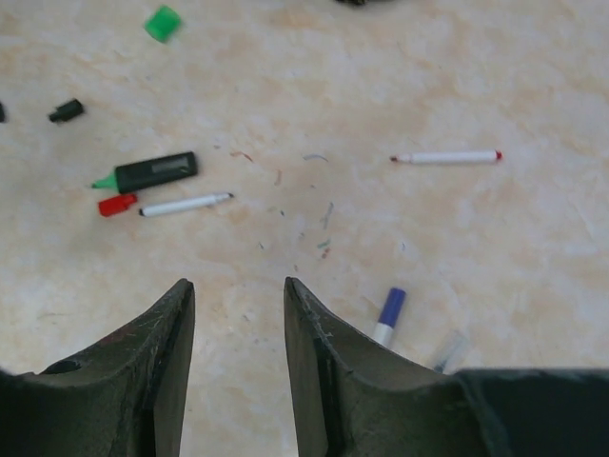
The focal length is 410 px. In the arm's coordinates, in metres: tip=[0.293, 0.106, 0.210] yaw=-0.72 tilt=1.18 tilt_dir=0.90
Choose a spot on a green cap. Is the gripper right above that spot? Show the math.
Green cap: at (162, 23)
Where the gripper would land: (273, 328)
Gap right in the image: about -0.107 m
Gap up in the image: about 0.299 m
Image right, in the arm's axes = (cos(yaw), sin(yaw)) = (cos(-0.72), sin(-0.72)) = (0.752, -0.659)
Image up, in the arm's axes = (-sin(yaw), cos(yaw)) = (0.659, 0.752)
Move = gap right * image right + gap up * image up = -0.107 * (0.752, -0.659) + 0.299 * (0.659, 0.752) = (0.117, 0.295) m
Target = tip + move = (0.293, 0.106) + (0.117, 0.295) = (0.410, 0.401) m
Distance to move = sqrt(0.117^2 + 0.295^2) = 0.317 m
Lined up (within 0.02 m)? 0.317 >= 0.02, so no
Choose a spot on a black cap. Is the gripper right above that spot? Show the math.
Black cap: at (66, 111)
Where the gripper would land: (273, 328)
Gap right in the image: about -0.200 m
Gap up in the image: about 0.207 m
Image right, in the arm's axes = (cos(yaw), sin(yaw)) = (cos(-0.72), sin(-0.72)) = (0.752, -0.659)
Image up, in the arm's axes = (-sin(yaw), cos(yaw)) = (0.659, 0.752)
Move = gap right * image right + gap up * image up = -0.200 * (0.752, -0.659) + 0.207 * (0.659, 0.752) = (-0.014, 0.287) m
Target = tip + move = (0.293, 0.106) + (-0.014, 0.287) = (0.279, 0.393) m
Distance to move = sqrt((-0.014)^2 + 0.287^2) = 0.287 m
Lined up (within 0.02 m)? 0.287 >= 0.02, so no
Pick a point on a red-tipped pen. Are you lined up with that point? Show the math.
Red-tipped pen: at (445, 157)
Where the gripper would land: (273, 328)
Gap right in the image: about 0.148 m
Gap up in the image: about 0.139 m
Image right, in the arm's axes = (cos(yaw), sin(yaw)) = (cos(-0.72), sin(-0.72)) = (0.752, -0.659)
Image up, in the arm's axes = (-sin(yaw), cos(yaw)) = (0.659, 0.752)
Move = gap right * image right + gap up * image up = 0.148 * (0.752, -0.659) + 0.139 * (0.659, 0.752) = (0.203, 0.007) m
Target = tip + move = (0.293, 0.106) + (0.203, 0.007) = (0.496, 0.113) m
Distance to move = sqrt(0.203^2 + 0.007^2) = 0.203 m
Lined up (within 0.02 m)? 0.203 >= 0.02, so no
